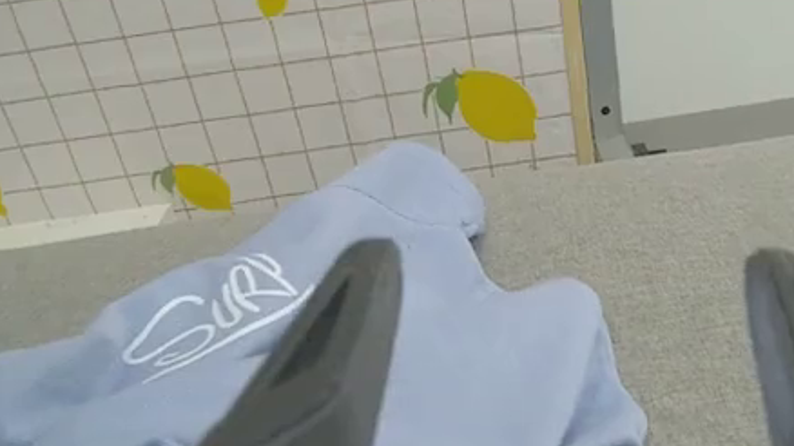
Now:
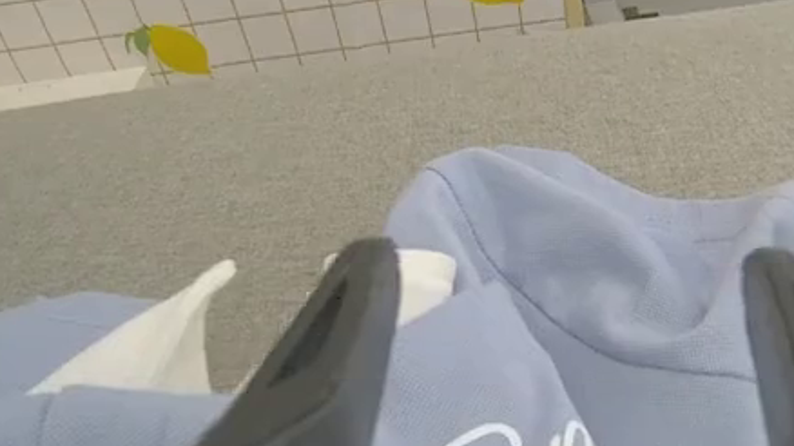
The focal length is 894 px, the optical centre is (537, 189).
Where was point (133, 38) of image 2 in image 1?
[159, 177]
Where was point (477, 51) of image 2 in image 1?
[494, 187]
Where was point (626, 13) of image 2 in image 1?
[635, 149]
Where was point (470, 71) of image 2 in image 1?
[487, 206]
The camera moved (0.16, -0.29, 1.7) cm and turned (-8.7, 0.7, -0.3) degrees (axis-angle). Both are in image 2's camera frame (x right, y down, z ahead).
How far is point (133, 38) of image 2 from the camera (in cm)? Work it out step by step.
In image 1: (159, 177)
Lens distortion: small
Corrected for the turn = (159, 177) rotated by (8.7, -0.7, 0.3) degrees = (141, 37)
Shift in x = 141 − 133 = 8 px, too small to triangulate
Depth ≈ 95.4 cm
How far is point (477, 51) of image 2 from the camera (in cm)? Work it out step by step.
In image 1: (494, 187)
Lens distortion: small
Corrected for the turn = (494, 187) rotated by (8.7, -0.7, 0.3) degrees = (483, 50)
Shift in x = 483 − 477 = 6 px, too small to triangulate
Depth ≈ 44.4 cm
